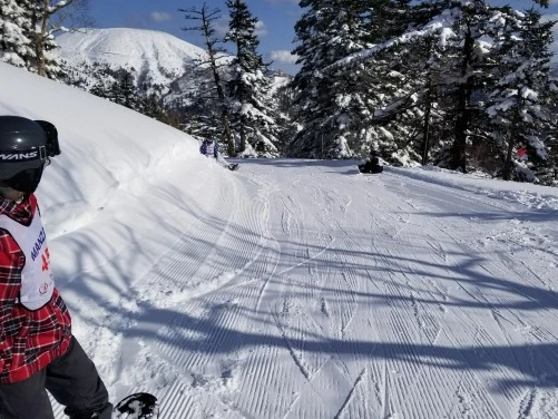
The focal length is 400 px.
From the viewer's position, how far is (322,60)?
22580 millimetres

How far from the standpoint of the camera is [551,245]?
573cm

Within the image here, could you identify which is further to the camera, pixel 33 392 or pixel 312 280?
pixel 312 280

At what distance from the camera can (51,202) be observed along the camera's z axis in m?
5.21

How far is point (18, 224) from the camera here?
171 centimetres

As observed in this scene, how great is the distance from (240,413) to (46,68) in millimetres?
24061

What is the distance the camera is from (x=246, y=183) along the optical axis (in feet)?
37.6

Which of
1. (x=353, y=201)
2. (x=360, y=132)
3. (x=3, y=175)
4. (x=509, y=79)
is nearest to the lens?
(x=3, y=175)

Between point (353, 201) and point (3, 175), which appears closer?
point (3, 175)

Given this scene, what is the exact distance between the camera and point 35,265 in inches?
71.7

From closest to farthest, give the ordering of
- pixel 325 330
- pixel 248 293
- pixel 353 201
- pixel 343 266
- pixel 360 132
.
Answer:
1. pixel 325 330
2. pixel 248 293
3. pixel 343 266
4. pixel 353 201
5. pixel 360 132

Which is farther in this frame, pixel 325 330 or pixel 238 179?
pixel 238 179

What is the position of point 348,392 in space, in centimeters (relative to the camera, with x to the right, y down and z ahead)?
(50, 134, 296)

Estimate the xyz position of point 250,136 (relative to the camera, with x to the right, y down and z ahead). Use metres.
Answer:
(-2.10, -5.29, 28.98)

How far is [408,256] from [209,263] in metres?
2.73

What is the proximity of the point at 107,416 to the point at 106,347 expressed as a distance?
1.24 metres

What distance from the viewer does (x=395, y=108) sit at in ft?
58.3

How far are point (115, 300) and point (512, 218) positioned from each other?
651 cm

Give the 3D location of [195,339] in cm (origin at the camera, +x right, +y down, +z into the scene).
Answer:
(-75, 117, 361)

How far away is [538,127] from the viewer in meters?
18.3

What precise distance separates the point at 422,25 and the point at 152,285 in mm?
14435

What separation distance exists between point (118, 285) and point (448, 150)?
1751 cm

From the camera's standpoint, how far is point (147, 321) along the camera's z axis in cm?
385
